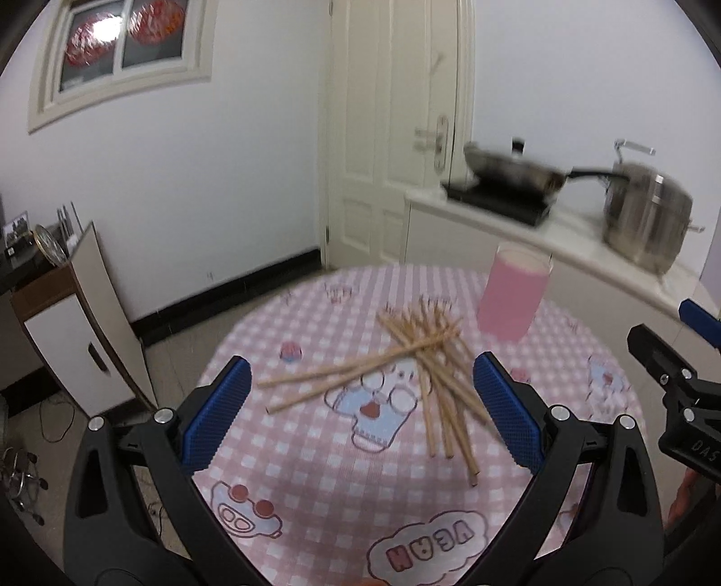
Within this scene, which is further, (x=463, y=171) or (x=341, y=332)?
(x=463, y=171)

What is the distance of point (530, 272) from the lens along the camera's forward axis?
284mm

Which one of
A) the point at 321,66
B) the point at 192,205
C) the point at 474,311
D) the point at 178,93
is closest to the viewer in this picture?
the point at 474,311

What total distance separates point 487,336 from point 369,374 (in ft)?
0.571

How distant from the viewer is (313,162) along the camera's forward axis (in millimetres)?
1659

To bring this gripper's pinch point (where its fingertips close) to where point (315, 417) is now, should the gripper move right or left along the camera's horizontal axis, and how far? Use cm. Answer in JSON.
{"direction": "left", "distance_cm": 4.5}

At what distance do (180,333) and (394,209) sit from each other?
1.340 meters

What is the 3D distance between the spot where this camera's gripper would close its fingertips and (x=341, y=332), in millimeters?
225

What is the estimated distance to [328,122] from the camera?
1475 mm

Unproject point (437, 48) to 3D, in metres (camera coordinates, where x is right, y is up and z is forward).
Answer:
(0.317, 0.979, 0.858)

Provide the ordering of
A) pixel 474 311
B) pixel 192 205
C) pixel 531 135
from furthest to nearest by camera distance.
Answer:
1. pixel 192 205
2. pixel 531 135
3. pixel 474 311

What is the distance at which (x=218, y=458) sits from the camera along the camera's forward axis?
0.619 ft

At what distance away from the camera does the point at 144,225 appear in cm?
106.3

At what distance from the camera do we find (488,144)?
0.917 metres

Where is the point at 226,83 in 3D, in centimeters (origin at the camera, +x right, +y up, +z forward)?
(-70.6, 100.7, 105.6)

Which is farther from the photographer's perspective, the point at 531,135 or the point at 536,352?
the point at 531,135

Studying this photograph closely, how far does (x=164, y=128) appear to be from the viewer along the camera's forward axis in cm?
94.6

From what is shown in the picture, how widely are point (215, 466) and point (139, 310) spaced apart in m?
1.484

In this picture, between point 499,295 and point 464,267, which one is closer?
point 499,295

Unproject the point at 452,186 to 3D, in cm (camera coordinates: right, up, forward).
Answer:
(22.5, 23.1, 65.5)

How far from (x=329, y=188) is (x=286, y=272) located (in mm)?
625

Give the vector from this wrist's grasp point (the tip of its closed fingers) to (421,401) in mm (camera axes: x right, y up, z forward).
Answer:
(60, -91, 131)

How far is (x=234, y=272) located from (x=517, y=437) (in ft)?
5.639

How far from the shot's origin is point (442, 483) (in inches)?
7.16

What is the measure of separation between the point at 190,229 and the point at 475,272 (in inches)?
54.69

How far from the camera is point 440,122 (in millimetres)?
1019

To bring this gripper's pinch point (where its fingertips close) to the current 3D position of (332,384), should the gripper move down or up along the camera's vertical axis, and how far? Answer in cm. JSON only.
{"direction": "down", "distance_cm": 7.6}
